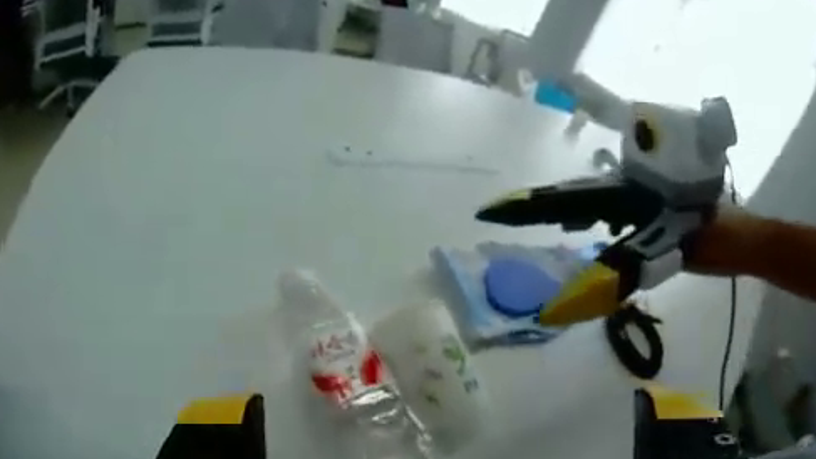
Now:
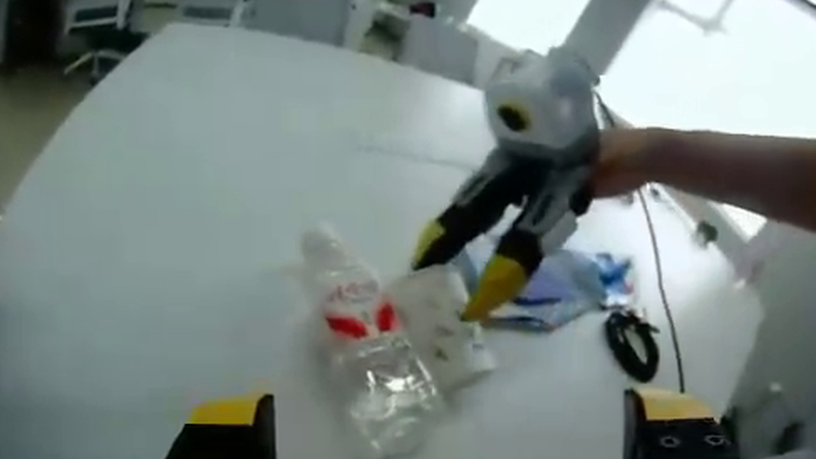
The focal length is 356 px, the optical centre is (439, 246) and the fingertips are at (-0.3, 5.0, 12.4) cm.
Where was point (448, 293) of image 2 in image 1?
[434, 333]
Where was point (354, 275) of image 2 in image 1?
[334, 327]
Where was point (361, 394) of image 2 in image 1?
[355, 446]
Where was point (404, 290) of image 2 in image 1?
[388, 335]
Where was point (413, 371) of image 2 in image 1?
[404, 419]
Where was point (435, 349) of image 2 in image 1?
[426, 394]
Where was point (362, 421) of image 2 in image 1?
out of view
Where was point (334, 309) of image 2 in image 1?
[317, 366]
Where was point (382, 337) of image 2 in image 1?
[370, 389]
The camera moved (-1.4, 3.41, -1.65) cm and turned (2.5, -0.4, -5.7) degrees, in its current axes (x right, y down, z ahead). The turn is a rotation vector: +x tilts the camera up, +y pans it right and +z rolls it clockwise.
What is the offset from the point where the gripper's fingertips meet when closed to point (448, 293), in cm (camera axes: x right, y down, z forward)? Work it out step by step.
Match in image 1: (434, 333)
Lens distortion: small
With the camera's turn undone = (434, 333) rotated by (-2.5, 0.4, 5.7) degrees = (427, 349)
Disparity in y = 349 - 293 = 56 px
Pixels from centre = 349 - 246 = 103 px
Depth = (focal length * move down - pixels from centre * move ahead) / disparity = (356 * 3.41 - 103 * (-1.65)) / 56 = (1213.96 - (-169.95)) / 56 = 1383.91 / 56 = 24.7 cm
Right of the camera = (x - centre x) * depth / focal length = (448 - 439) * 24.7 / 356 = 0.6 cm
Down from the camera = (y - centre y) * depth / focal length = (293 - 246) * 24.7 / 356 = 3.3 cm
Offset = (right, down, depth) - fingertips = (0.6, 3.3, 24.7) - (-0.3, 5.0, 12.4) = (0.9, -1.7, 12.3) cm
If I closed now, would that point be between the fingertips? no
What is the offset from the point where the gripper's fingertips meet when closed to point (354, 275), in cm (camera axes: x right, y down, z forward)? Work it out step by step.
Match in image 1: (334, 327)
Lens distortion: small
With the camera's turn undone = (334, 327) rotated by (-2.5, 0.4, 5.7) degrees = (327, 332)
Disparity in y = 332 - 275 = 57 px
Pixels from centre = 332 - 246 = 86 px
Depth = (focal length * move down - pixels from centre * move ahead) / disparity = (356 * 3.41 - 86 * (-1.65)) / 57 = (1213.96 - (-141.9)) / 57 = 1355.86 / 57 = 23.8 cm
Right of the camera ~ -5.8 cm
Down from the camera ~ 2.0 cm
Offset = (right, down, depth) - fingertips = (-5.8, 2.0, 23.8) - (-0.3, 5.0, 12.4) = (-5.5, -3.0, 11.4) cm
If I closed now, would that point be between the fingertips? no
